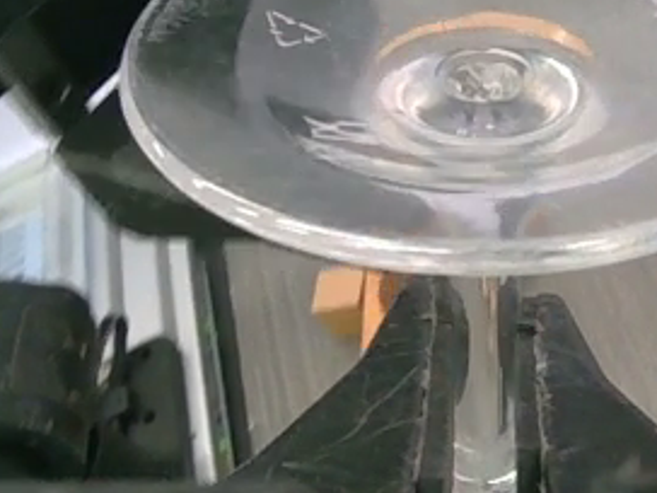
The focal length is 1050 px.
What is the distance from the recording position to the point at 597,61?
0.385 feet

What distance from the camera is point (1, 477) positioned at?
1.263 feet

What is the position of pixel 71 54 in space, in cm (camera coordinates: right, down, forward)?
(-4.4, -3.4, 19.3)

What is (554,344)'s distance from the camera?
0.382ft

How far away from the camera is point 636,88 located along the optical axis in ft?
0.370

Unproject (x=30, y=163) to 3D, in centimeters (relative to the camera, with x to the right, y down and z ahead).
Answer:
(-19.0, -5.5, 72.3)

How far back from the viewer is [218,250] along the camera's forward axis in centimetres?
59.8

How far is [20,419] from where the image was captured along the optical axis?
0.381m

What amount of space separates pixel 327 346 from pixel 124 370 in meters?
0.107

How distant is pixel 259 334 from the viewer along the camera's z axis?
54.2cm

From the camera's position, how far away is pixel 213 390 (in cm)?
53.0

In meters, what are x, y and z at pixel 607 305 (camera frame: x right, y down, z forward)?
(0.124, 0.027, 0.453)

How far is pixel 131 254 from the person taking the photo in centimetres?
62.3
